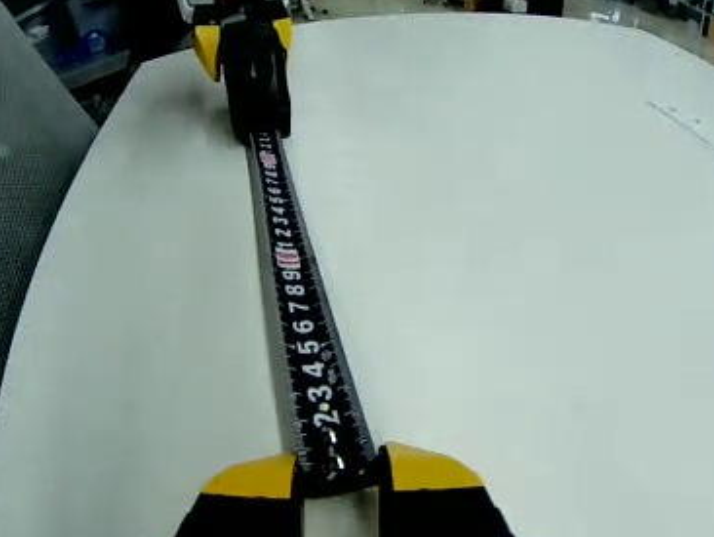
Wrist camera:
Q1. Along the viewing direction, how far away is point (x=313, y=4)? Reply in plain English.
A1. 416.4 centimetres or so.

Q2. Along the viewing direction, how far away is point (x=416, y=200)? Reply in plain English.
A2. 23.0 centimetres or so.

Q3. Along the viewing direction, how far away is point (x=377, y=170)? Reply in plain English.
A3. 25.3 centimetres or so.

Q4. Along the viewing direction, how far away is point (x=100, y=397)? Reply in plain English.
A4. 14.4 centimetres or so.

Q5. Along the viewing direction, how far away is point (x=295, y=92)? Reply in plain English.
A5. 35.9 centimetres or so.

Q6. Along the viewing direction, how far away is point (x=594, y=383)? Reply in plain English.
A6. 14.1 centimetres or so.

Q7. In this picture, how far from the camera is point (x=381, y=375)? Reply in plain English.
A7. Its depth is about 15.2 centimetres.

